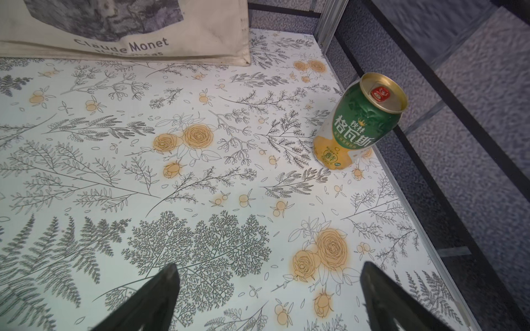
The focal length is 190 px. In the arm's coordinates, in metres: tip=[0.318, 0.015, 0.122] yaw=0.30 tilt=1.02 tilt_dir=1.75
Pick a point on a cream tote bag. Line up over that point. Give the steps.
Cream tote bag: pixel (129, 28)
Spot straight below the gripper: (246, 278)
Gap right in the picture ≈ -0.171 m
Gap up in the picture ≈ 0.246 m
Picture right, in the arm's axes = (cos(yaw), sin(yaw)) = (cos(0.30), sin(0.30)) = (0.955, 0.296)
Picture up, in the arm's axes = (-sin(yaw), cos(yaw)) = (-0.296, 0.955)
Move = gap right × picture right + gap up × picture up = -0.171 × (0.955, 0.296) + 0.246 × (-0.296, 0.955) = (-0.236, 0.184) m
New position = tip + move = (0.318, 0.015) + (-0.236, 0.184) = (0.082, 0.199) m
Length of the move = √((-0.236)² + 0.184²) = 0.299 m
Lined up before the move (within 0.02 m)? 0.299 ≥ 0.02, so no
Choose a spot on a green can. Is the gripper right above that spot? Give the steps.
Green can: pixel (358, 123)
Spot straight below the gripper: (246, 278)
Gap right in the picture ≈ 0.100 m
Gap up in the picture ≈ 0.134 m
Picture right, in the arm's axes = (cos(yaw), sin(yaw)) = (cos(0.30), sin(0.30)) = (0.955, 0.296)
Picture up, in the arm's axes = (-sin(yaw), cos(yaw)) = (-0.296, 0.955)
Move = gap right × picture right + gap up × picture up = 0.100 × (0.955, 0.296) + 0.134 × (-0.296, 0.955) = (0.056, 0.158) m
New position = tip + move = (0.318, 0.015) + (0.056, 0.158) = (0.374, 0.173) m
Length of the move = √(0.056² + 0.158²) = 0.168 m
Lined up (within 0.02 m)? 0.168 ≥ 0.02, so no
